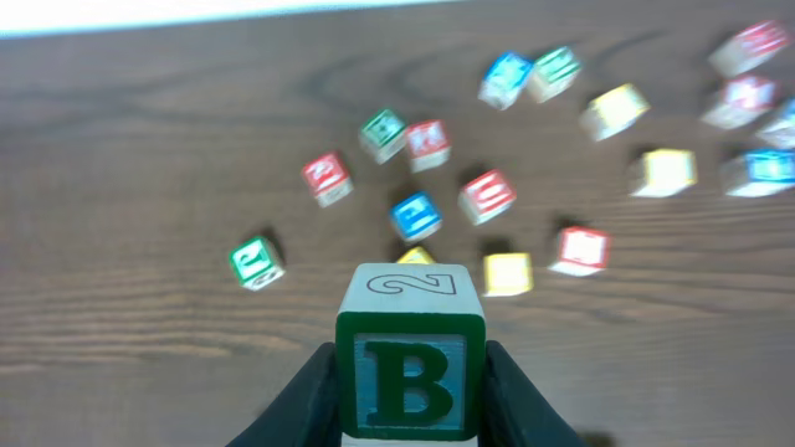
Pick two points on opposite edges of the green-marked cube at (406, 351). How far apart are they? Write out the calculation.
Physical size ≈ 2.9 cm
Edge pixels: (336, 350), (483, 353)
Size in the image = √((483 − 336)² + (353 − 350)²) = 147 px
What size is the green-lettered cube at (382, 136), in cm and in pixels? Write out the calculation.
Physical size ≈ 4.1 cm
Edge pixels: (367, 150), (400, 120)
Size in the image = √((400 − 367)² + (150 − 120)²) = 45 px
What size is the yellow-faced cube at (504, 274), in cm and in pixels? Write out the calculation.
Physical size ≈ 3.4 cm
Edge pixels: (486, 275), (531, 273)
Size in the image = √((531 − 486)² + (275 − 273)²) = 45 px
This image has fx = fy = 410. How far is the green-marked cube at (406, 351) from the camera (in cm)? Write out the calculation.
Distance from the camera = focal length × physical size / size in the image = 410 × 2.9 / 147 = 8.1 cm
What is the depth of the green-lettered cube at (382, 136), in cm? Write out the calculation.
Distance from the camera = focal length × physical size / size in the image = 410 × 4.1 / 45 = 37.4 cm
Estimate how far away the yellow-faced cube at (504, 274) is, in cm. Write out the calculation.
Distance from the camera = focal length × physical size / size in the image = 410 × 3.4 / 45 = 31.0 cm
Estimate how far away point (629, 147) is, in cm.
37.7
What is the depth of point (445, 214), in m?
0.364
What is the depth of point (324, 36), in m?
0.421
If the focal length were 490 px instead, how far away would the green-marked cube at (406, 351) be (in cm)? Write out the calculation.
Distance from the camera = focal length × physical size / size in the image = 490 × 2.9 / 147 = 9.7 cm
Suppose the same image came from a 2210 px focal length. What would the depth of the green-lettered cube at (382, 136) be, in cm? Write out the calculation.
Distance from the camera = focal length × physical size / size in the image = 2210 × 4.1 / 45 = 201.4 cm
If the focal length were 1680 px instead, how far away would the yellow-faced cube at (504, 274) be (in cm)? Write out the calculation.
Distance from the camera = focal length × physical size / size in the image = 1680 × 3.4 / 45 = 126.9 cm
